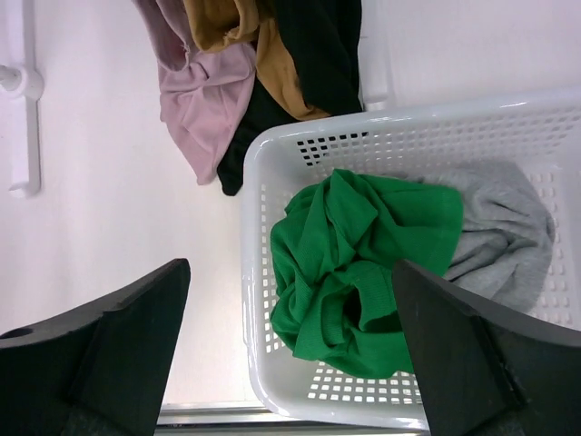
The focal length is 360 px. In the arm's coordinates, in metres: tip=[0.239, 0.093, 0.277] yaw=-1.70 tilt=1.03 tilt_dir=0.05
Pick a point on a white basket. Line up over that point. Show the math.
White basket: pixel (531, 131)
Spot straight below the gripper: (346, 268)
Gap right in the image ≈ 0.167 m
Gap up in the image ≈ 0.122 m
Image right, in the arm's axes = (cos(yaw), sin(yaw)) = (cos(-1.70), sin(-1.70)) = (-0.129, -0.992)
Image up, in the arm's axes = (-sin(yaw), cos(yaw)) = (0.992, -0.129)
Move = gap right × image right + gap up × image up = 0.167 × (-0.129, -0.992) + 0.122 × (0.992, -0.129) = (0.099, -0.181) m
New position = tip + move = (0.239, 0.093) + (0.099, -0.181) = (0.338, -0.088) m
Length of the move = √(0.099² + (-0.181)²) = 0.206 m
Lined up to begin with (within 0.02 m)? 0.206 ≥ 0.02, so no
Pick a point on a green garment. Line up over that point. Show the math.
Green garment: pixel (349, 224)
Spot straight below the gripper: (346, 268)
Gap right in the image ≈ 0.004 m
Gap up in the image ≈ 0.039 m
Image right, in the arm's axes = (cos(yaw), sin(yaw)) = (cos(-1.70), sin(-1.70)) = (-0.129, -0.992)
Image up, in the arm's axes = (-sin(yaw), cos(yaw)) = (0.992, -0.129)
Move = gap right × image right + gap up × image up = 0.004 × (-0.129, -0.992) + 0.039 × (0.992, -0.129) = (0.038, -0.009) m
New position = tip + move = (0.239, 0.093) + (0.038, -0.009) = (0.277, 0.084) m
Length of the move = √(0.038² + (-0.009)²) = 0.039 m
Lined up to begin with (within 0.02 m)? 0.039 ≥ 0.02, so no
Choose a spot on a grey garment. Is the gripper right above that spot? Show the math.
Grey garment: pixel (503, 254)
Spot straight below the gripper: (346, 268)
Gap right in the image ≈ 0.133 m
Gap up in the image ≈ 0.010 m
Image right, in the arm's axes = (cos(yaw), sin(yaw)) = (cos(-1.70), sin(-1.70)) = (-0.129, -0.992)
Image up, in the arm's axes = (-sin(yaw), cos(yaw)) = (0.992, -0.129)
Move = gap right × image right + gap up × image up = 0.133 × (-0.129, -0.992) + 0.010 × (0.992, -0.129) = (-0.007, -0.133) m
New position = tip + move = (0.239, 0.093) + (-0.007, -0.133) = (0.232, -0.040) m
Length of the move = √((-0.007)² + (-0.133)²) = 0.133 m
Lined up (within 0.02 m)? 0.133 ≥ 0.02, so no
